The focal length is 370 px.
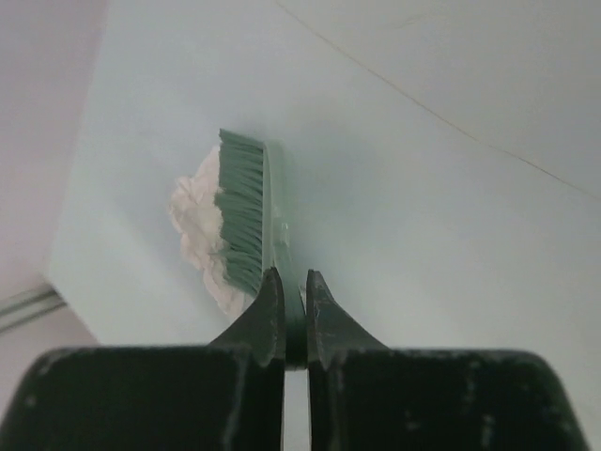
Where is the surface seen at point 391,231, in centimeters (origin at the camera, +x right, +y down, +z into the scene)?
(5.3, 0.2, 22.1)

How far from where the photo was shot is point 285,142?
0.24m

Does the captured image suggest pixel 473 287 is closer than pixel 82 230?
Yes

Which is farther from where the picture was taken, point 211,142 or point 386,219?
point 211,142

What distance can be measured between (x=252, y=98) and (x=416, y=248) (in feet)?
0.47

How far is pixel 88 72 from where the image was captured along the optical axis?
0.30m

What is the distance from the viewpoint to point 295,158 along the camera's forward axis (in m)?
0.24

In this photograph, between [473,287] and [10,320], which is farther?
[10,320]

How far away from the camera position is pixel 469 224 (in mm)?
198

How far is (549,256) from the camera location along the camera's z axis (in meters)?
0.18

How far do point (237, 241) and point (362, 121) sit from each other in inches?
4.80

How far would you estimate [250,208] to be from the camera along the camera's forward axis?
253 millimetres

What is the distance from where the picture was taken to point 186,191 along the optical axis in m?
0.29

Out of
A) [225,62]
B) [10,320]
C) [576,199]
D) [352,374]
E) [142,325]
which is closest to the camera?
[352,374]

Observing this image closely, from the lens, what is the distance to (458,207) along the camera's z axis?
7.81 inches

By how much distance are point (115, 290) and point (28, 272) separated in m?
0.13

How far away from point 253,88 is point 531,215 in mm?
180

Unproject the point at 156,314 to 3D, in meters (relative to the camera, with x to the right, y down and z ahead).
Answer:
(-0.147, 0.086, 0.365)

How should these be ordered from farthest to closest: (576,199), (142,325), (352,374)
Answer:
(142,325), (576,199), (352,374)

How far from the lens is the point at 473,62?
0.18 m

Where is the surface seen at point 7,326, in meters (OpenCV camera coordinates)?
(-0.360, 0.119, 0.441)

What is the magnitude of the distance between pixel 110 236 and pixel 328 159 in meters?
0.26

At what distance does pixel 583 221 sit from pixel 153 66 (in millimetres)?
293
